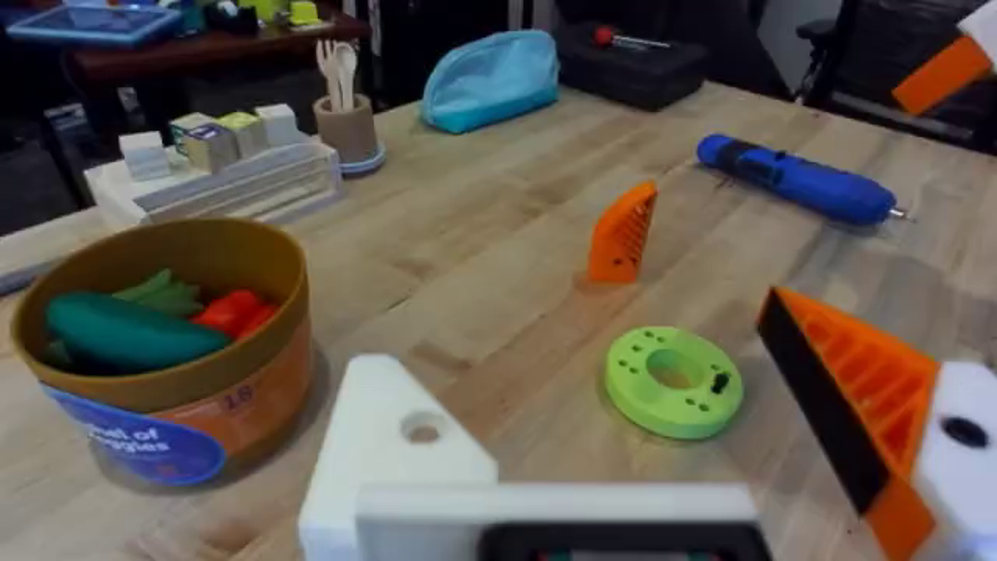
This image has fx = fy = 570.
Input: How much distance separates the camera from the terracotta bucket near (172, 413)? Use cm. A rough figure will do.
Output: Roughly 27 cm.
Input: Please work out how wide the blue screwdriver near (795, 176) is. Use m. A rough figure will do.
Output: Around 0.05 m, I'd say.
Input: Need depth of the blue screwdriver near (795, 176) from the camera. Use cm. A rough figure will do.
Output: I'd say 59 cm.
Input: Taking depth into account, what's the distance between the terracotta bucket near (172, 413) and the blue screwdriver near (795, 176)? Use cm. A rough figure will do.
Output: Straight line: 59 cm.
